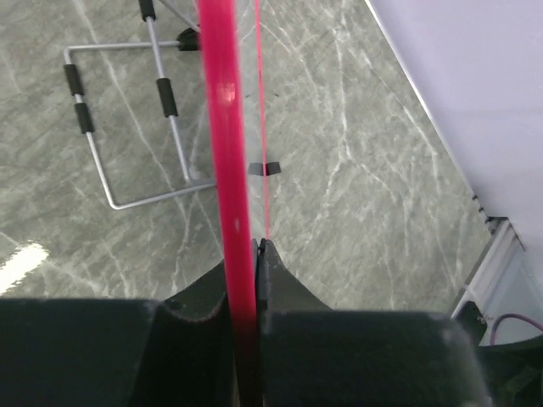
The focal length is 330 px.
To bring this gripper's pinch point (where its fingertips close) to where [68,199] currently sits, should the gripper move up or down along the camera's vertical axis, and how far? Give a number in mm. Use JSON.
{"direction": "up", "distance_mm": 23}

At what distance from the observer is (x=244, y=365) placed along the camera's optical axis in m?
0.08

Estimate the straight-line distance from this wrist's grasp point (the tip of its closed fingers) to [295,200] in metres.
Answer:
0.26

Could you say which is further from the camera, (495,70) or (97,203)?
(495,70)

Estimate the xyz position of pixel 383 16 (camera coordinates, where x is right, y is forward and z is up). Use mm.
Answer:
(173, 501, 288)

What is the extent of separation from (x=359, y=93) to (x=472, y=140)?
0.830ft

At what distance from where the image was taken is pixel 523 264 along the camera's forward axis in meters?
0.65

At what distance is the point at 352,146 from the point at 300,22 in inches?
6.84

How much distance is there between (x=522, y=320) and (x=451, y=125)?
0.42m

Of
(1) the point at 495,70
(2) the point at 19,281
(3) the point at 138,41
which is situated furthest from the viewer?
(1) the point at 495,70

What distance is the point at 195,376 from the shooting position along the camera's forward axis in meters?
0.06

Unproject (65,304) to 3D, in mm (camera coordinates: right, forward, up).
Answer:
(-21, 34, -10)

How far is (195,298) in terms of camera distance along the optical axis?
8.1cm

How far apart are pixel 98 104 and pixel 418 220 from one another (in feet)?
1.51

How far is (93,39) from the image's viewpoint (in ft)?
1.01

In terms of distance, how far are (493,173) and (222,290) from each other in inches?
25.81

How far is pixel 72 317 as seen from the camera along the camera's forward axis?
0.108ft

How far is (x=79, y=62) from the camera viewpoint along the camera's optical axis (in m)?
0.30

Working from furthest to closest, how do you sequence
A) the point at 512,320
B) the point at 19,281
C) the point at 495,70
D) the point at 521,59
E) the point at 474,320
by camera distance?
the point at 512,320 > the point at 474,320 > the point at 495,70 > the point at 521,59 > the point at 19,281

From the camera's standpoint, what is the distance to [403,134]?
507mm

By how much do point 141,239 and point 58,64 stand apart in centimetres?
17.4

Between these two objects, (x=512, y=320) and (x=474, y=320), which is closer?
(x=474, y=320)

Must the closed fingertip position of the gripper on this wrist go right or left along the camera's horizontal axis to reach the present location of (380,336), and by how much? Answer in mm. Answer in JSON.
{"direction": "right", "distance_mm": 17}

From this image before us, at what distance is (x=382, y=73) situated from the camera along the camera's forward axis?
1.609 feet

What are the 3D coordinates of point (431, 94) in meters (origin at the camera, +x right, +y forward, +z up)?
(0.268, 0.548, 0.185)

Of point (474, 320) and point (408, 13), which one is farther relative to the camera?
point (474, 320)

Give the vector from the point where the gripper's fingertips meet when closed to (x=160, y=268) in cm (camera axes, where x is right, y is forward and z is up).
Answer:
(-10.3, 18.1, -4.5)
